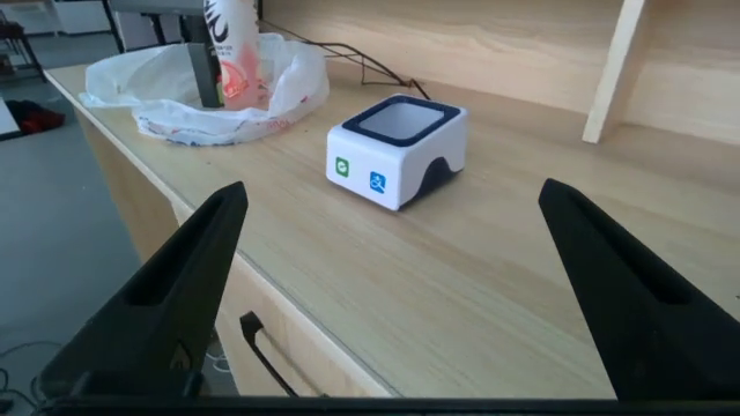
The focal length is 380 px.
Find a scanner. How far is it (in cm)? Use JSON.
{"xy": [399, 150], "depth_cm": 30.7}
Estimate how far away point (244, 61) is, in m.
0.498
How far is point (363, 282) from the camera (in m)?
0.256
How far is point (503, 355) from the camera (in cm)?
20.3
